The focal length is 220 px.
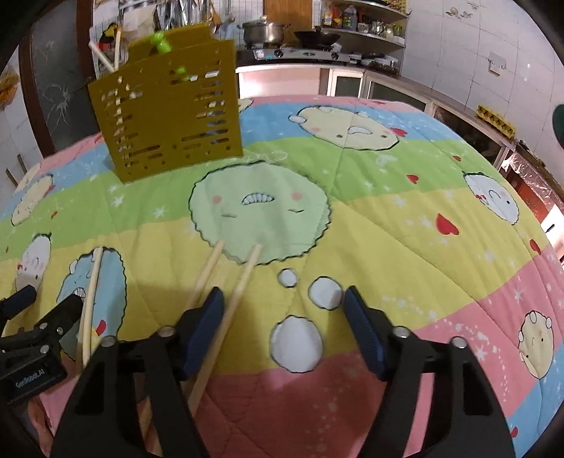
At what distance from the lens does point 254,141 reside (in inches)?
9.45

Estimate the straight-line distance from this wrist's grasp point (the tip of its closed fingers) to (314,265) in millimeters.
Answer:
25

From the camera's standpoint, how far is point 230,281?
12.8 centimetres

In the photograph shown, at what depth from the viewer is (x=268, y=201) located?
0.171 meters

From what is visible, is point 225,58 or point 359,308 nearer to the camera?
point 359,308

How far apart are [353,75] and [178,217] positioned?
153.4cm

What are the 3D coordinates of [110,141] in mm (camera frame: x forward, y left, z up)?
(161, 182, 95)

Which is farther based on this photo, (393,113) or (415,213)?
(393,113)

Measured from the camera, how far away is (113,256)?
134 millimetres

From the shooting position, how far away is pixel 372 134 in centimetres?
25.6

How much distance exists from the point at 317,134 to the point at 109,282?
0.268 meters

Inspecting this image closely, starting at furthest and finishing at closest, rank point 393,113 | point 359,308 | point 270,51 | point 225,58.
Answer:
point 270,51, point 393,113, point 225,58, point 359,308

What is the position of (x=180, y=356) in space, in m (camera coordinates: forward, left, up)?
(0.063, 0.037, -0.045)

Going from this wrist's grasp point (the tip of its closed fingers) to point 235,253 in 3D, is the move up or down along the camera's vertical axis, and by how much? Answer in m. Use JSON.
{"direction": "up", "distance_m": 0.022}

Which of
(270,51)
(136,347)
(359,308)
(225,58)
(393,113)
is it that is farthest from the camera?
(270,51)

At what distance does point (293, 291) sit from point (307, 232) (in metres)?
0.046

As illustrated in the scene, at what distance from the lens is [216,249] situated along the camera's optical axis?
0.141 m

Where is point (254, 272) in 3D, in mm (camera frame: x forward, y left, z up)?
(133, 18, -26)

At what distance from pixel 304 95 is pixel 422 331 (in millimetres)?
403

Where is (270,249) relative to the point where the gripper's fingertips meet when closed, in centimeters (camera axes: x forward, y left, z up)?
(1.5, 1.0, 2.4)

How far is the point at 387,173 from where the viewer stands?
197mm

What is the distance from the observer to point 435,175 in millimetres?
198

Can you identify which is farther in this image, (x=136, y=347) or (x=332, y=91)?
(x=332, y=91)

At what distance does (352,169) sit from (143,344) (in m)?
0.213

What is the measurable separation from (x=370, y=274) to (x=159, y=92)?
0.233 metres

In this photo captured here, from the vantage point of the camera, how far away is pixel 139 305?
0.369 ft

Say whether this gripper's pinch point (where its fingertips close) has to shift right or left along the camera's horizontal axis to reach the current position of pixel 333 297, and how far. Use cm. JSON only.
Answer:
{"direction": "right", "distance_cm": 2.9}
